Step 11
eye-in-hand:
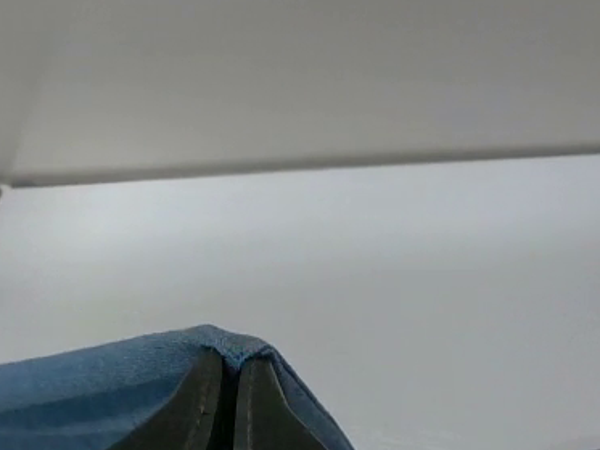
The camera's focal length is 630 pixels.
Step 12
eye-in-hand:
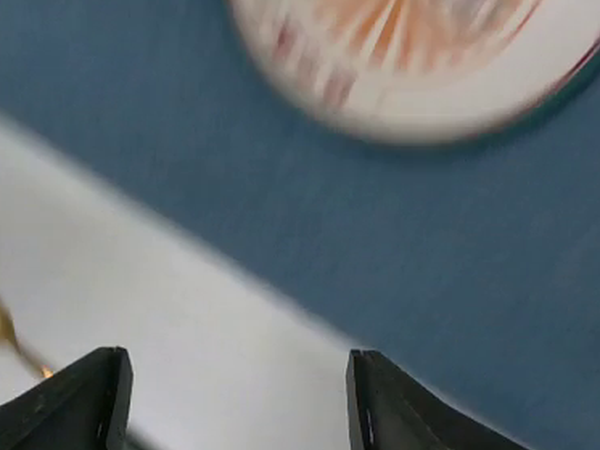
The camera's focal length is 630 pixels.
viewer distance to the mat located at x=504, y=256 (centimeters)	29
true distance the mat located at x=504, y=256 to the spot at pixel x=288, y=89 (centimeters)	13
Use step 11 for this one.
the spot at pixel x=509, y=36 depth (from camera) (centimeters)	49
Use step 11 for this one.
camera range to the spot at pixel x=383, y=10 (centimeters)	49
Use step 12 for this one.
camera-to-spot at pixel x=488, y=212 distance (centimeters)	30
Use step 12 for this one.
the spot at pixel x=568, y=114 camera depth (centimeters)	29
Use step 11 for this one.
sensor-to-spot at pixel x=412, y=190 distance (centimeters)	65
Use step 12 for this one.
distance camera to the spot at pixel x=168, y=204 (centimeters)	31
